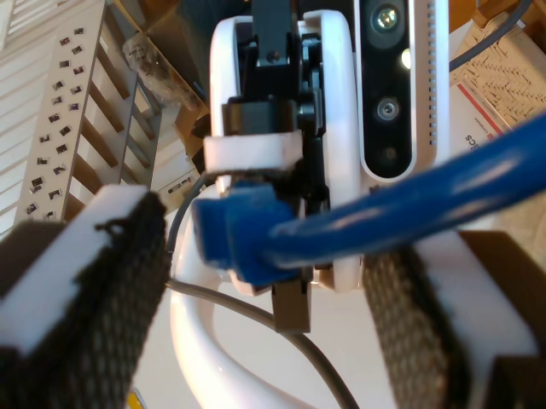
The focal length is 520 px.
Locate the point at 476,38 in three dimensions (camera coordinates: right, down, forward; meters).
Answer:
(0.505, -0.420, 1.340)

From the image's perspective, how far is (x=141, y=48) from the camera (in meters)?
3.440

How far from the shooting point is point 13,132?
3620 mm

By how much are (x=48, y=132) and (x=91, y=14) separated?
2.938ft

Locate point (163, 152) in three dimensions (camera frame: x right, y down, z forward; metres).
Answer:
(-1.191, -0.519, 5.350)

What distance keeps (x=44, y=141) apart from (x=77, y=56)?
2.067ft

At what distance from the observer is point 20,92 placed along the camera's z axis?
142.69 inches

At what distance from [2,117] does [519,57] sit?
3.425m

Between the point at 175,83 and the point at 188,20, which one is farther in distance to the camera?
the point at 175,83

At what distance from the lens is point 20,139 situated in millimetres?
3629

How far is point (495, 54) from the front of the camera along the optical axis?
1311mm

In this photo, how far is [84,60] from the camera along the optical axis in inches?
143.39

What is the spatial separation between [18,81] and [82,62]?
1.503 feet

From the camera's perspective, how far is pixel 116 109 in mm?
4404

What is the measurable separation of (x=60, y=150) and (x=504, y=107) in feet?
9.996

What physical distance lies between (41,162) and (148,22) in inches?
47.05

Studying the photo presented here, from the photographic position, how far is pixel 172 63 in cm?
348.7

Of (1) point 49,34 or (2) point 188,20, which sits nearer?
(2) point 188,20

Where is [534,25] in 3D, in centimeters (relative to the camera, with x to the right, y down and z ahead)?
(70.0, -48.7, 143.4)

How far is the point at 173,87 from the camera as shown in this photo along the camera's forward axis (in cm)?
370.0
